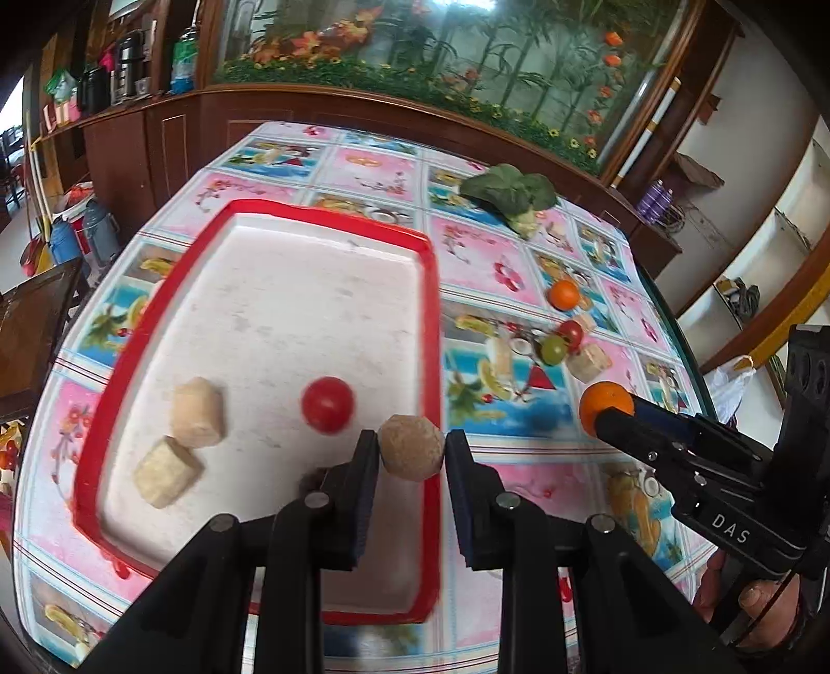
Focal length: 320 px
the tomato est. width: 0.030 m.
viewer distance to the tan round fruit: 0.110 m.
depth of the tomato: 0.166 m.
